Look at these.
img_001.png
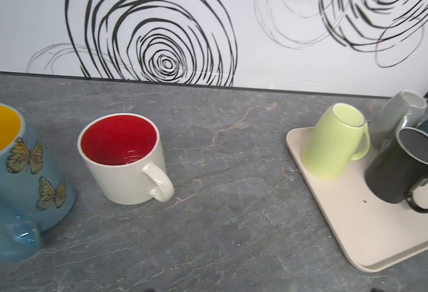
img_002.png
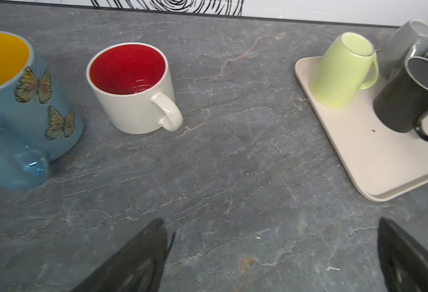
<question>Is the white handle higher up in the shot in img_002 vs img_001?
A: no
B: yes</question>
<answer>B</answer>
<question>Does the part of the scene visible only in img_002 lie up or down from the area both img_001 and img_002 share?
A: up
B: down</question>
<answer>B</answer>
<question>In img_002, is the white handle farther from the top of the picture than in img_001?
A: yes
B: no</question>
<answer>B</answer>
